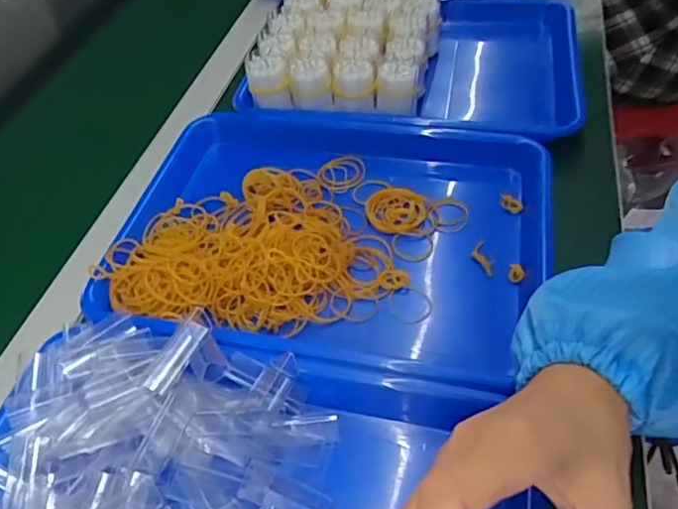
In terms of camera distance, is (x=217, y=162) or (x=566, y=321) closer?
(x=566, y=321)

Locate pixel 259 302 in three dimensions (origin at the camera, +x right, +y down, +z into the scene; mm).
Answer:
(-58, 34, 432)

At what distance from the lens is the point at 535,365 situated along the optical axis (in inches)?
12.46

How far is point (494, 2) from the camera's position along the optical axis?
0.691 m

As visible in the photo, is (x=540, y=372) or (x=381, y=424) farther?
(x=381, y=424)

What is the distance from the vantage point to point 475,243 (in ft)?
1.549

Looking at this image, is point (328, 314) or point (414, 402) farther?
point (328, 314)

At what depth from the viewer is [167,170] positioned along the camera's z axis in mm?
582

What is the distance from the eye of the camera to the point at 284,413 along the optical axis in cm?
37.2

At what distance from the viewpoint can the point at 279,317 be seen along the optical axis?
0.429 metres

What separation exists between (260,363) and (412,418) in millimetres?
102

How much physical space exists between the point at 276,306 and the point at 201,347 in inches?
2.83

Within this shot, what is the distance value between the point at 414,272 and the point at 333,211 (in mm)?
88

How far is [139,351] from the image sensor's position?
1.260 feet

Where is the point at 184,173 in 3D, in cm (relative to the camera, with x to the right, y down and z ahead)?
(-15.1, -8.0, 58.3)

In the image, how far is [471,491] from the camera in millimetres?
221

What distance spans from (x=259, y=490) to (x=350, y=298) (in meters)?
0.152

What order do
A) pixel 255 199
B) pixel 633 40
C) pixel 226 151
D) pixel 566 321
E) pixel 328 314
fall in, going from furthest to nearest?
pixel 633 40, pixel 226 151, pixel 255 199, pixel 328 314, pixel 566 321

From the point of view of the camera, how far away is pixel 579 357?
0.296m

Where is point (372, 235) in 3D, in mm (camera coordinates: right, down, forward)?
(27, -15, 481)

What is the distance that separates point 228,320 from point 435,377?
155 millimetres

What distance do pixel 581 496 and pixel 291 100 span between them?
42.8cm

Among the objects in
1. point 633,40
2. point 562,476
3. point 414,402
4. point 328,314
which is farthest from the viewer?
point 633,40
